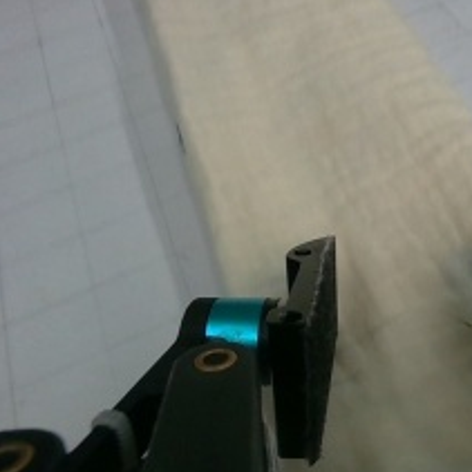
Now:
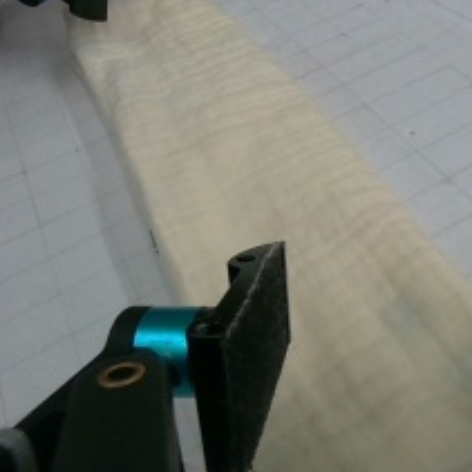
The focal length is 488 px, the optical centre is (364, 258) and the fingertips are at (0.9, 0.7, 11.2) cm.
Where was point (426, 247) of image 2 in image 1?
out of view
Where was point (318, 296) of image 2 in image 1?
[371, 233]
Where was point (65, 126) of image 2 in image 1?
out of view
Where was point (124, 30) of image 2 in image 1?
out of view
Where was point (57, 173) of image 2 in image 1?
[76, 47]
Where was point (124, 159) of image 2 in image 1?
[152, 37]
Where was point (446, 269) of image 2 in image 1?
out of view
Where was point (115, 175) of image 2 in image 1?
[141, 56]
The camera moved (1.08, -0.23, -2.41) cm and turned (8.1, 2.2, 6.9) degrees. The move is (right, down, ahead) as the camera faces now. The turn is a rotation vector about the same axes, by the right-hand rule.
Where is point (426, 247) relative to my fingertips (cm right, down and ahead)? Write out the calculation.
Same point in image 1: out of view, so can't triangulate
Estimated depth ~ 16.2 cm
Right of the camera = (x - centre x) * depth / focal length = (426 - 364) * 16.2 / 488 = 2.1 cm
Down from the camera = (y - centre y) * depth / focal length = (247 - 258) * 16.2 / 488 = -0.4 cm
From the fingertips = (right, down, depth) - fingertips = (2.1, -0.4, 16.2) - (0.9, 0.7, 11.2) = (1.2, -1.1, 5.0) cm
Between the fingers? no
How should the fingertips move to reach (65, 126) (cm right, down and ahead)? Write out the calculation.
Same point in image 1: out of view, so can't triangulate
Estimated depth ~ 23.1 cm
Right of the camera ~ -14.3 cm
Down from the camera ~ -6.3 cm
From the fingertips = (right, down, depth) - fingertips = (-14.3, -6.3, 23.1) - (0.9, 0.7, 11.2) = (-15.2, -7.0, 11.9) cm
Between the fingers? no
